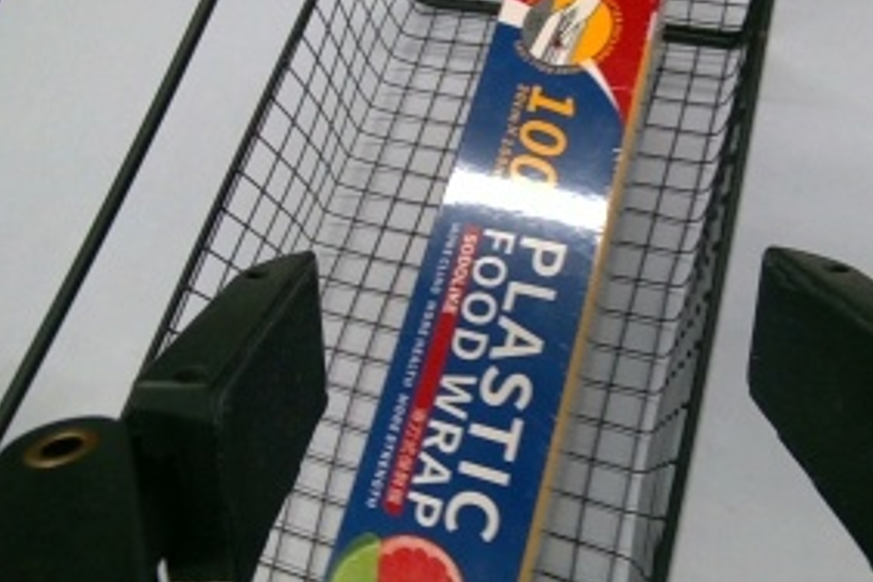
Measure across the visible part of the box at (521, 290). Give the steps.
Real size ≈ 5.1 cm
Edge pixels: (422, 263), (592, 310)
Apparent size = √((592 - 422)² + (310 - 263)²) = 176 px
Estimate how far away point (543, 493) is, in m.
0.176
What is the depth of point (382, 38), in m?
0.284
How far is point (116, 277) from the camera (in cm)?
28.7
